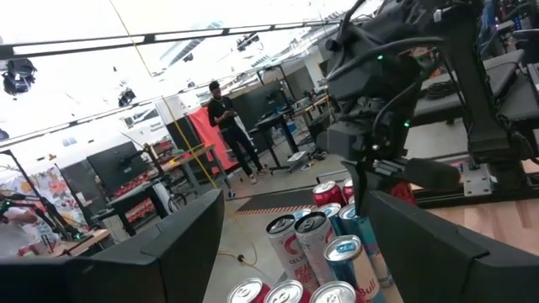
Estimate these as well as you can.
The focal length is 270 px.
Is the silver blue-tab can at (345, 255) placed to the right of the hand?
yes
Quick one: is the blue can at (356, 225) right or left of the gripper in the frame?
right
